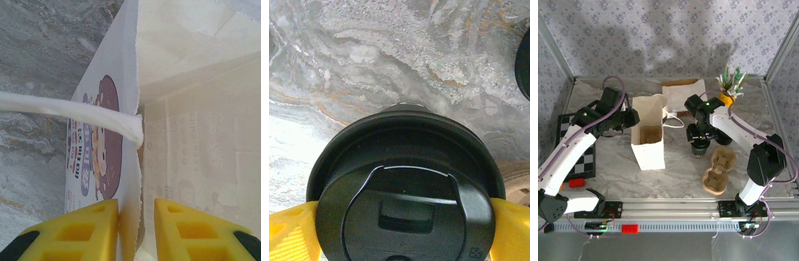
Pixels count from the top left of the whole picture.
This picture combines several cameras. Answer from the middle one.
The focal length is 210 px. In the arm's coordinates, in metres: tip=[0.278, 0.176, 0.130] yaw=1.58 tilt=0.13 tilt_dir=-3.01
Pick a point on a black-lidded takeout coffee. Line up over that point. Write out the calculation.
Black-lidded takeout coffee: at (406, 163)
Where the gripper would land: (404, 211)
Gap right in the picture ~ 0.001 m
Gap up in the picture ~ 0.029 m
Picture right, in the arm's axes = (cos(yaw), sin(yaw)) = (cos(1.58), sin(1.58)) = (-0.009, 1.000)
Picture up, in the arm's axes = (-sin(yaw), cos(yaw)) = (-1.000, -0.009)
Move = gap right * picture right + gap up * picture up = 0.001 * (-0.009, 1.000) + 0.029 * (-1.000, -0.009) = (-0.029, 0.001) m
Goal = tip + move = (0.278, 0.176) + (-0.029, 0.001) = (0.249, 0.177) m
Length of the move = sqrt((-0.029)**2 + 0.001**2) = 0.029 m
Already lined up (within 0.02 m)? 0.029 >= 0.02, so no
